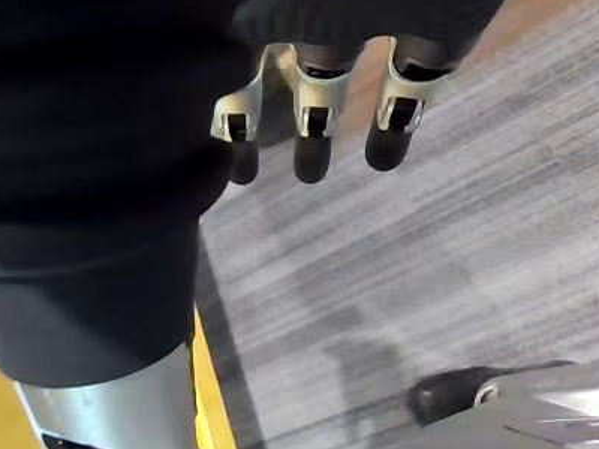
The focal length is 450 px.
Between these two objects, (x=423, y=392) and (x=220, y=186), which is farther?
(x=423, y=392)

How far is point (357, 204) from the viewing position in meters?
0.66

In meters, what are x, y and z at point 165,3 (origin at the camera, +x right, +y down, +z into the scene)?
(-0.014, -0.023, 0.049)

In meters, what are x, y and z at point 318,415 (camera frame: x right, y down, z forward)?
(0.027, 0.257, 0.591)

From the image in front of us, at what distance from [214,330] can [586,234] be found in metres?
0.49

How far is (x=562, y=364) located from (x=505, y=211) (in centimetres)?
18.9

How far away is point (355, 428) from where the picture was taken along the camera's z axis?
57.2 centimetres

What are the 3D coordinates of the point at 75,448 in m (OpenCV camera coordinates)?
(-0.035, 0.035, 0.064)

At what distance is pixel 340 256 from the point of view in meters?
0.65

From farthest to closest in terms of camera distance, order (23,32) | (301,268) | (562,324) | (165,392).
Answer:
(301,268) > (562,324) > (165,392) > (23,32)

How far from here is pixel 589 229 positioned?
562mm

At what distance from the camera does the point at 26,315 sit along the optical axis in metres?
0.06

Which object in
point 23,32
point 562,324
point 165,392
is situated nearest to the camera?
point 23,32

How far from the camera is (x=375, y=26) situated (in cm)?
8.0

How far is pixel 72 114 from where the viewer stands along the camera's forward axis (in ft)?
0.15

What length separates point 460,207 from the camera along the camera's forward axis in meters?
0.61

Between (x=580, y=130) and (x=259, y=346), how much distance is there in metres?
0.48

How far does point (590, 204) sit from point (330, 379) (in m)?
0.37

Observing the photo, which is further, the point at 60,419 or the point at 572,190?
the point at 572,190

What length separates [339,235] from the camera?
25.87 inches

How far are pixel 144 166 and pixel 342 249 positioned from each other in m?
0.60

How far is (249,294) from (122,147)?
0.64m

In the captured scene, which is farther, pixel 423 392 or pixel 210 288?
pixel 210 288
